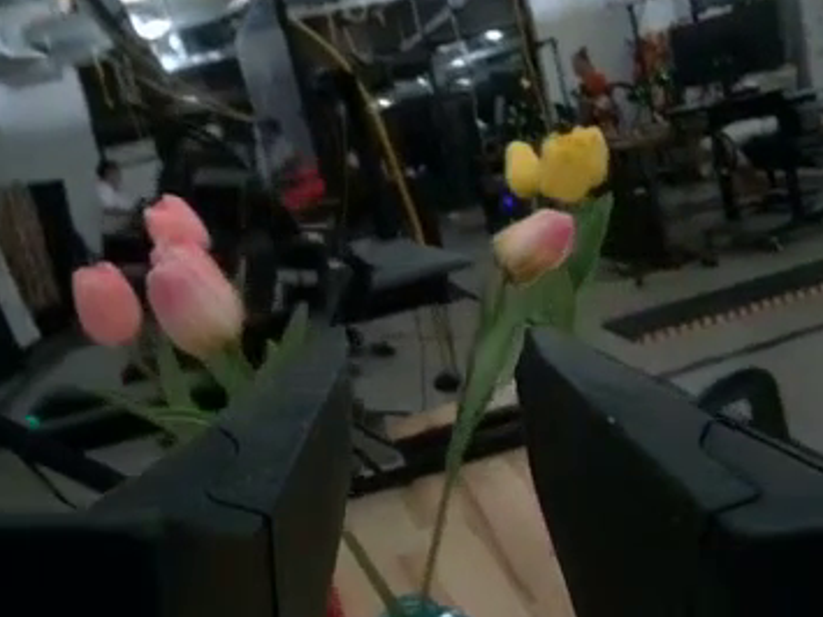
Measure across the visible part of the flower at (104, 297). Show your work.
Actual size ≈ 4.6 cm
Opposite edges: (96, 266), (118, 344)
Size in the image = √((118 - 96)² + (344 - 266)²) = 81 px
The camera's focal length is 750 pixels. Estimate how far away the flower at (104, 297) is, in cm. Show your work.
Distance from the camera = focal length · actual size / size in the image = 750 · 4.6 / 81 = 42.6 cm
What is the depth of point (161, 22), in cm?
541.4
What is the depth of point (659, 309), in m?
3.840
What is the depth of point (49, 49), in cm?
546.8
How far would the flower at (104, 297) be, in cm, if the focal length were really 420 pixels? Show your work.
Distance from the camera = focal length · actual size / size in the image = 420 · 4.6 / 81 = 23.9 cm
